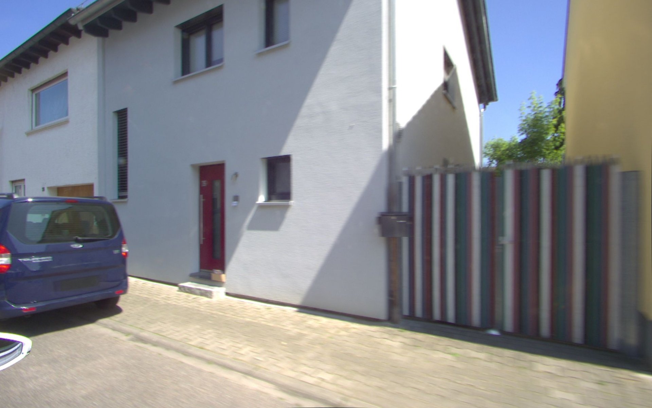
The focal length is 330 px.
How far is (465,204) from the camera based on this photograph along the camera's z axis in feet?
13.9

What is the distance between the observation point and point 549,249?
3.78 m

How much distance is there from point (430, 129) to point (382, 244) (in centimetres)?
298

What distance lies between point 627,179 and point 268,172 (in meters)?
4.75

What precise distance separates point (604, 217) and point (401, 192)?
221 centimetres

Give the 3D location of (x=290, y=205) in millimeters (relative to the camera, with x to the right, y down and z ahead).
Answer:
(-573, -69, 5344)

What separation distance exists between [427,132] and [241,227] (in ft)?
12.5

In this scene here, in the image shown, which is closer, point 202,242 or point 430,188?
point 430,188

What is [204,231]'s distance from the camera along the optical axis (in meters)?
6.73

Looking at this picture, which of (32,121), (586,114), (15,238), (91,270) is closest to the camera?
(15,238)

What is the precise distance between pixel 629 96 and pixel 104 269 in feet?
23.4

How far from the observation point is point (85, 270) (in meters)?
4.55

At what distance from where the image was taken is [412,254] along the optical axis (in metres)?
4.57

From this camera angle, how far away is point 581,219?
11.9ft

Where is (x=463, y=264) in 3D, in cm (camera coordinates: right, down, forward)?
(172, 65, 420)

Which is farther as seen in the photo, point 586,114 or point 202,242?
point 586,114

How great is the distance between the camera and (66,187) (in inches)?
399

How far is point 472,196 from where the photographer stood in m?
4.19

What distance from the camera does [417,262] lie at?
4.51 m

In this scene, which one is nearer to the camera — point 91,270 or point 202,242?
point 91,270

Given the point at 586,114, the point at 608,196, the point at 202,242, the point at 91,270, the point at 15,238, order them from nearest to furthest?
the point at 608,196 → the point at 15,238 → the point at 91,270 → the point at 202,242 → the point at 586,114

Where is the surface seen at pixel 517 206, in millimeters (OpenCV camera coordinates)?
(2258, -47, 3946)

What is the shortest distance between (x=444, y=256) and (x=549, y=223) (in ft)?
4.02
